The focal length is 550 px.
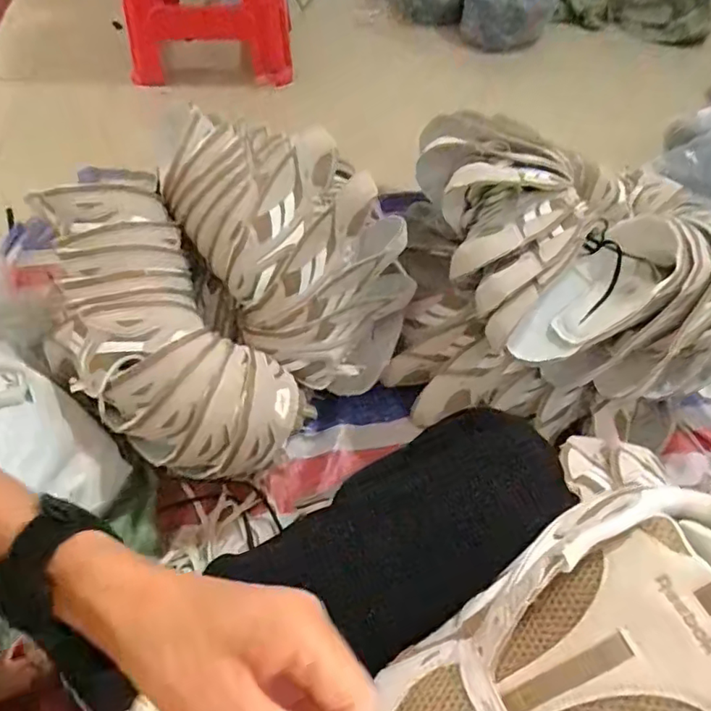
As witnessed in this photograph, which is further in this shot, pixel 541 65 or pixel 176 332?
pixel 541 65

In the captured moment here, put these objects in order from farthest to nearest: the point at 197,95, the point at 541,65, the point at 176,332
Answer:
1. the point at 541,65
2. the point at 197,95
3. the point at 176,332

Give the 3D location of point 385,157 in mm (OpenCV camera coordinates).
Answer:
(92, -608, 1696)

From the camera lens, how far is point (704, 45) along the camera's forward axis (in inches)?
61.37

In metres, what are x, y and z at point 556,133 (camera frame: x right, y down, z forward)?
(0.651, -0.719, 1.790)

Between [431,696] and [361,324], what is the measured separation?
510 mm

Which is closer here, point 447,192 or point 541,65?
point 447,192

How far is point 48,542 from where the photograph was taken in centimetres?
23.2

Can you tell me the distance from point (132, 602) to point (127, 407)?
47.6 centimetres

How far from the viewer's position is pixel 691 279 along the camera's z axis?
0.625 meters

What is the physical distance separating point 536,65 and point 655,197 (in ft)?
3.482

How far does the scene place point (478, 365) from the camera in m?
0.765

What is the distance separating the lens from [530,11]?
1385 millimetres

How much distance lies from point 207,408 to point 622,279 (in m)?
0.547

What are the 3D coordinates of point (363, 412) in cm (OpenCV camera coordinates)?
(1.2, 8.3, 81.1)

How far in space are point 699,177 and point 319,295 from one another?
0.836 m

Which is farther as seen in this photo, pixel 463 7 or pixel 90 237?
pixel 463 7

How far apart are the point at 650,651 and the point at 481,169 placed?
1.825 ft

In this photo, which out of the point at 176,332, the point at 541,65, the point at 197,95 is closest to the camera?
the point at 176,332

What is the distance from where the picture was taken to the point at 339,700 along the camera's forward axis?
0.658ft

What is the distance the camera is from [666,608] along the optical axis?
0.252 metres

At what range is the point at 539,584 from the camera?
274 millimetres

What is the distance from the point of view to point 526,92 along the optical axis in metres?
1.710
